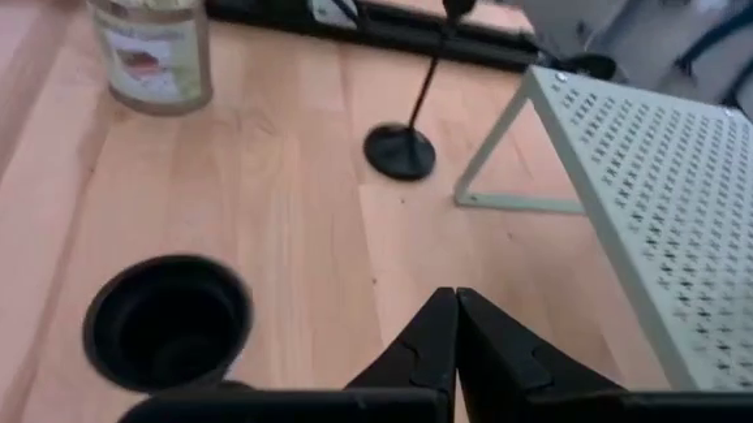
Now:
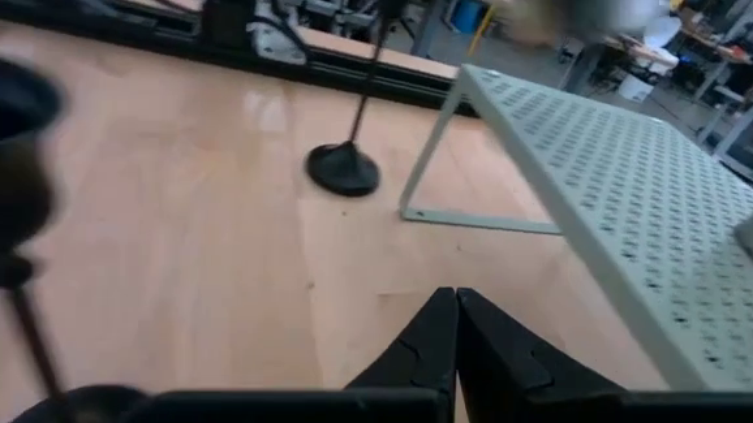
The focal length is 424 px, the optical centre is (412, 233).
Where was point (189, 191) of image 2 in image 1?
[260, 183]
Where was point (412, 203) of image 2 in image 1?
[468, 190]
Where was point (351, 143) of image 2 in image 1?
[410, 129]
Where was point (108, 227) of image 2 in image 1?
[195, 225]
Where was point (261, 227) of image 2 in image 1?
[327, 219]
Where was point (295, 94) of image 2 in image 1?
[347, 59]
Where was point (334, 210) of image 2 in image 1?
[393, 197]
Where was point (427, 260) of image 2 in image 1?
[479, 250]
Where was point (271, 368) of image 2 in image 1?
[345, 362]
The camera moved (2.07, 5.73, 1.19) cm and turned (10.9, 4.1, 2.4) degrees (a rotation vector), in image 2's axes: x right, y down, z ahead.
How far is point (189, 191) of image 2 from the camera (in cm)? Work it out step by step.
Match in image 1: (260, 183)
Lens distortion: small
With the camera's turn undone = (260, 183) rotated by (-10.9, -4.1, -2.4) degrees = (225, 271)
Shift in y = 271 - 191 = 80 px
Pixels from centre = 271 - 233 = 38 px
Depth = (focal length × move down - pixels from centre × move ahead) / shift = (424 × 5.73 - 38 × 1.19) / 80 = (2429.52 - 45.22) / 80 = 2384.3 / 80 = 29.8 cm
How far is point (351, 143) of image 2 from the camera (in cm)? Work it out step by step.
Match in image 1: (410, 129)
Lens distortion: small
With the camera's turn undone = (410, 129) rotated by (-10.9, -4.1, -2.4) degrees = (377, 212)
Shift in y = 212 - 143 = 69 px
Pixels from centre = 212 - 233 = -21 px
Depth = (focal length × move down - pixels from centre × move ahead) / shift = (424 × 5.73 - (-21) × 1.19) / 69 = (2429.52 - (-24.99)) / 69 = 2454.51 / 69 = 35.6 cm
